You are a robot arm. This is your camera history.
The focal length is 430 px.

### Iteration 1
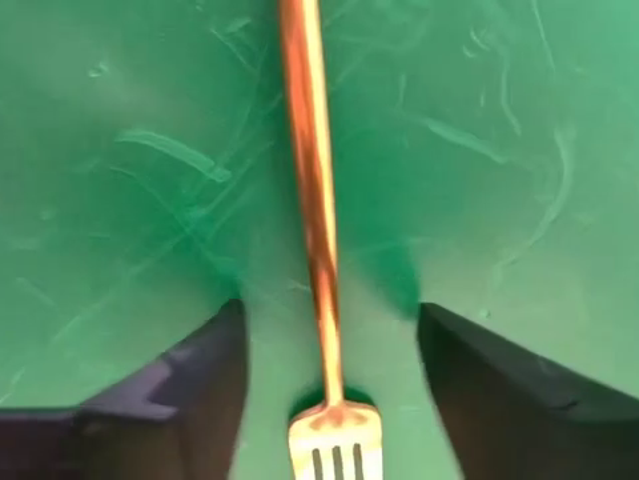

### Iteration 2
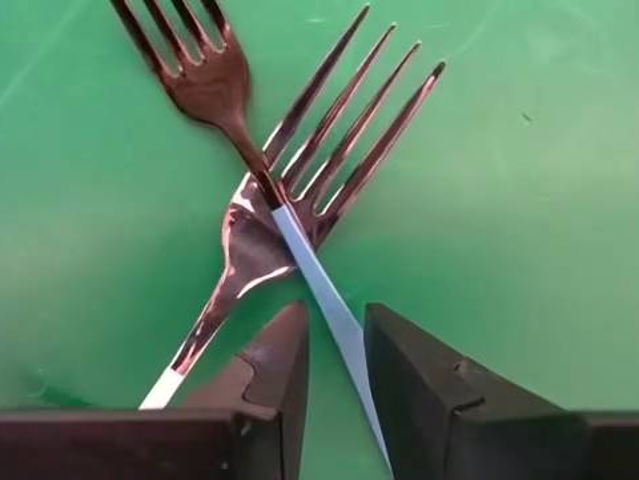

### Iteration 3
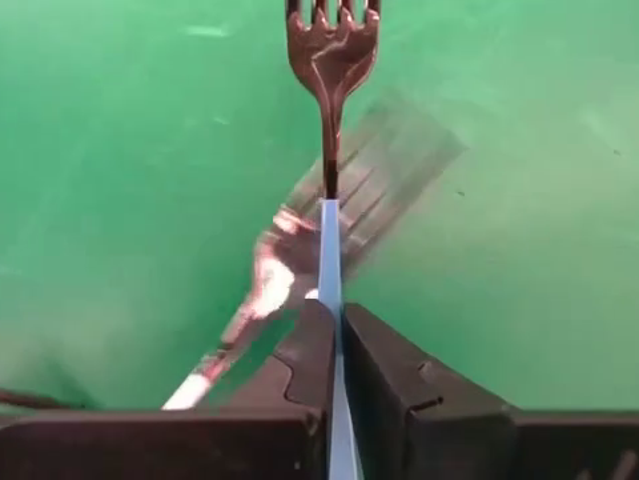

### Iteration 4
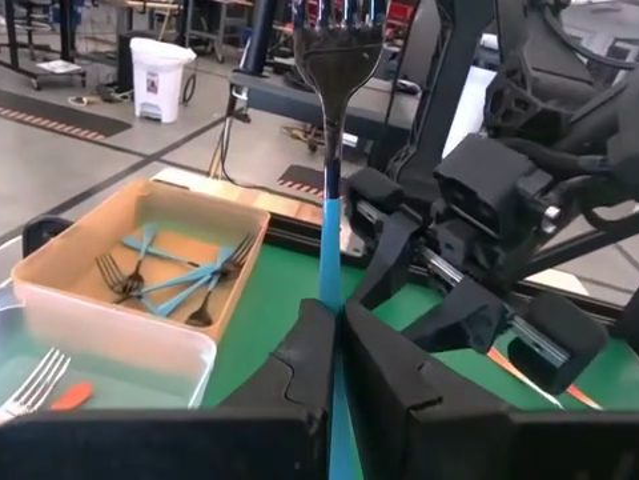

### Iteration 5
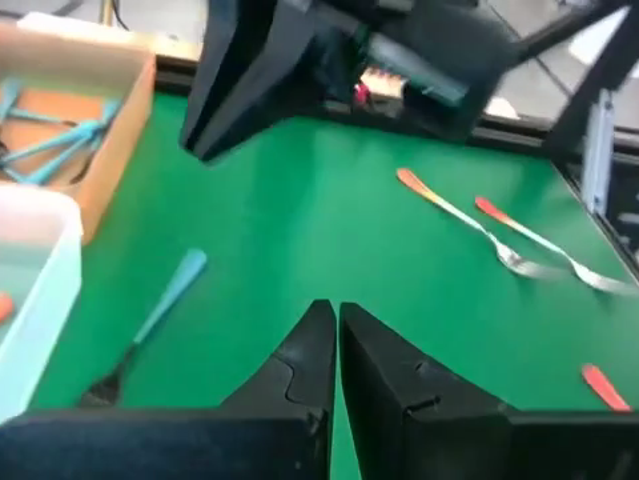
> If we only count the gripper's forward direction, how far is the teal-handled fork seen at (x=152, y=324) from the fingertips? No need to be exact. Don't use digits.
seventeen centimetres
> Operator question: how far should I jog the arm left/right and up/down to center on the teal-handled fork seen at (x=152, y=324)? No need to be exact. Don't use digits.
eleven centimetres to the left / ten centimetres down
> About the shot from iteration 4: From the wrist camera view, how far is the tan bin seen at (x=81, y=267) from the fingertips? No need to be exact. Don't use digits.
forty-three centimetres
